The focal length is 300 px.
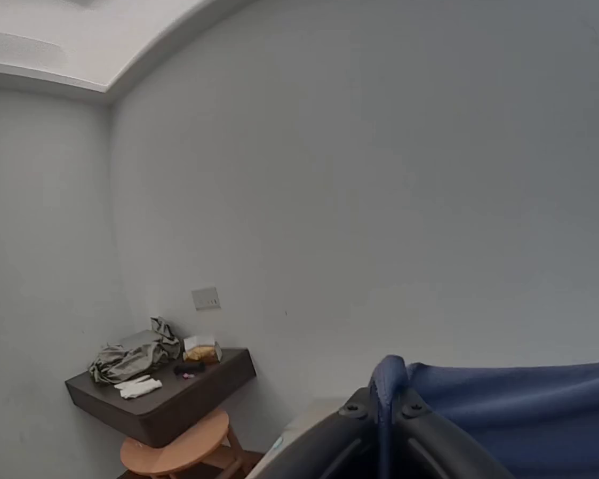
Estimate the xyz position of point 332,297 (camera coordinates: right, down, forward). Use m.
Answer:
(0.117, 0.213, 1.093)

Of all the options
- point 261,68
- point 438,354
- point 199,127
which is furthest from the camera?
point 199,127

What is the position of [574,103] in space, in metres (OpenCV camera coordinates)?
(0.847, -0.482, 0.633)

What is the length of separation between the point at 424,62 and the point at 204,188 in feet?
3.40

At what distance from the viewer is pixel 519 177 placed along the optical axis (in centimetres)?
75.4

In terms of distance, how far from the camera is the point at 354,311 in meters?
1.05

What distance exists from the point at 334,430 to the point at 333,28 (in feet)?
4.29

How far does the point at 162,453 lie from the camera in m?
0.78

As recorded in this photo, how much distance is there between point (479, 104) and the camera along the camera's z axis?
0.80 metres

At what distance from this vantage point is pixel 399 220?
954 mm

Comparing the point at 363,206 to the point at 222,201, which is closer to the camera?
the point at 363,206

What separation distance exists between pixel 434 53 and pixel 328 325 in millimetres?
1067

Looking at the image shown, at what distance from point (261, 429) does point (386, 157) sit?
1.38 m

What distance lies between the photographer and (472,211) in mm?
836

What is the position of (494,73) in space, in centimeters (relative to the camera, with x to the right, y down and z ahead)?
(60.1, -57.6, 76.2)

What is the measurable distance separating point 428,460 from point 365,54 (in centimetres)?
119.1

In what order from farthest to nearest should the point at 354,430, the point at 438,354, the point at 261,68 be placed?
the point at 261,68
the point at 438,354
the point at 354,430

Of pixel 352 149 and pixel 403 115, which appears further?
pixel 352 149

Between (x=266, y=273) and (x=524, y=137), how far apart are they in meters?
1.06

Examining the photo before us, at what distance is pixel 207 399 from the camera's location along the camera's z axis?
104.2 cm

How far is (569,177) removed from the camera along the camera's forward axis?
668 mm

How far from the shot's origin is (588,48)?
1.871ft

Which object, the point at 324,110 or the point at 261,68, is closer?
the point at 324,110
